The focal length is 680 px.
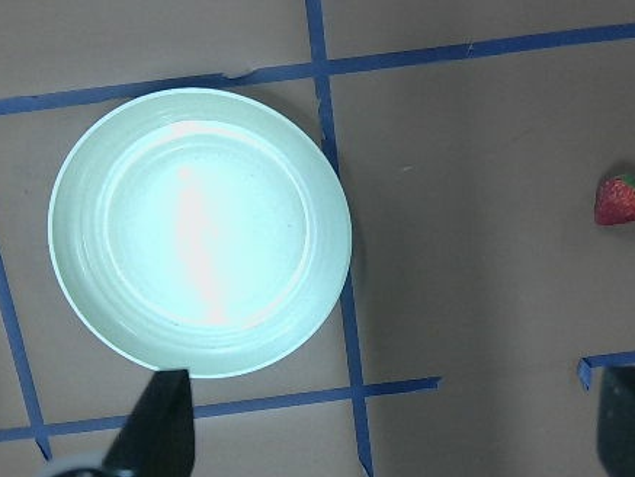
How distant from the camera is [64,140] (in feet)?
1.501

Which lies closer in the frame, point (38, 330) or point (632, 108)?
point (632, 108)

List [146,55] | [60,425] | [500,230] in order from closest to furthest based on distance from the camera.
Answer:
[146,55] → [500,230] → [60,425]

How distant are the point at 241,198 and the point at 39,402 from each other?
218mm

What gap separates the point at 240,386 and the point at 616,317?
282 mm

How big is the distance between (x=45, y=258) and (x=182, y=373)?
14.71 inches

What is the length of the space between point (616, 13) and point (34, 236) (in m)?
0.419

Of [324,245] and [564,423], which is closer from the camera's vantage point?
[324,245]

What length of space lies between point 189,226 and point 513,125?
23.0 cm

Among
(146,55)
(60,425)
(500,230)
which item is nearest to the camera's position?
(146,55)

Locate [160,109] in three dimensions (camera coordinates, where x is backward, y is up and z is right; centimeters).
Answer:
(-43.5, 8.2, -10.0)

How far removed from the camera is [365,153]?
0.460 meters

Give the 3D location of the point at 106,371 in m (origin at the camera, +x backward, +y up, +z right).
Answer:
(-0.505, -0.097, -0.153)

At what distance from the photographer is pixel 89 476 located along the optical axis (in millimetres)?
105

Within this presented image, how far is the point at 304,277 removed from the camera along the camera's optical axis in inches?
18.56

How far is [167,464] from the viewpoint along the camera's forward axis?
0.127 metres

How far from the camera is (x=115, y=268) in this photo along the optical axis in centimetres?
47.2

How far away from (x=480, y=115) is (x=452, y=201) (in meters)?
0.061

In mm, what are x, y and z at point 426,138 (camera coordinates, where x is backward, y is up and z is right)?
(-457, 67, 74)

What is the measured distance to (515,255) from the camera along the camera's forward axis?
480 millimetres

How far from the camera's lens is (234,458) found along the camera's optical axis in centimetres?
52.6

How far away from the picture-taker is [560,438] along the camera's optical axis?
1.711ft
